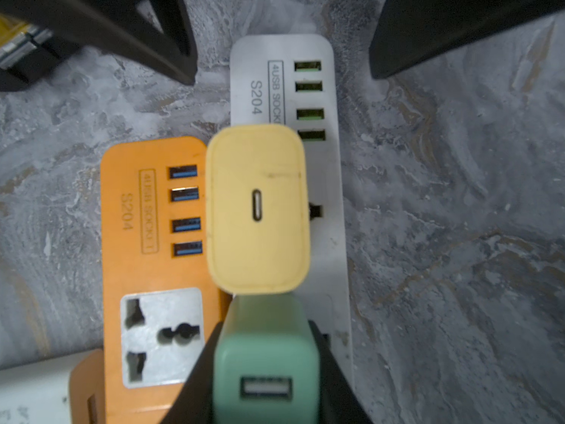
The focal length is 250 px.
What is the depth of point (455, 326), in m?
0.134
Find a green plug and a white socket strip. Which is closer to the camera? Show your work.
Green plug: at (265, 347), depth ≈ 6.4 cm
White socket strip: at (325, 244), depth ≈ 11.4 cm
Compare the depths: 6.4 < 11.4
Closer: green plug
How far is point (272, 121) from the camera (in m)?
0.121
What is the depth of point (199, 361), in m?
0.073
